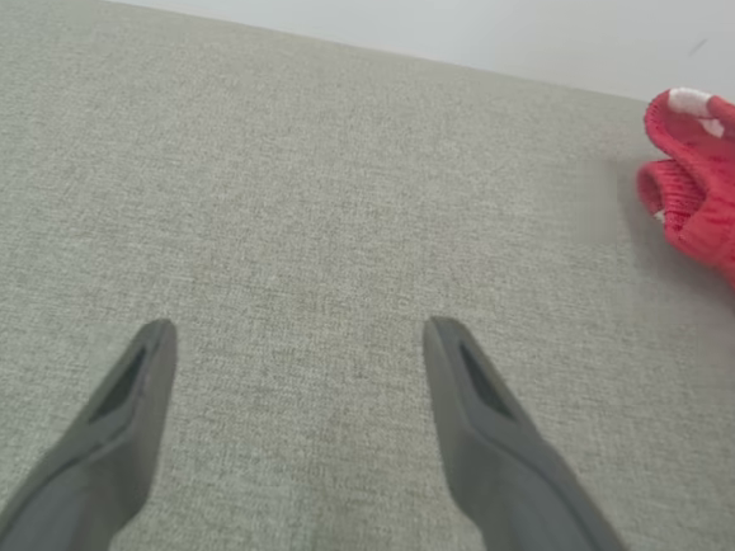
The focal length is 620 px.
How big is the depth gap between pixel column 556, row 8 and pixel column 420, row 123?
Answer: 23.3 centimeters.
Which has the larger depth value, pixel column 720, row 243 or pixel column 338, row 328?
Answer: Pixel column 720, row 243.
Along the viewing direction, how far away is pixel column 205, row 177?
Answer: 23.9 centimeters.
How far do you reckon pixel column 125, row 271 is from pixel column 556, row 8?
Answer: 47.0 centimeters.
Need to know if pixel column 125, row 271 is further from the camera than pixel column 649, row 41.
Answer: No.
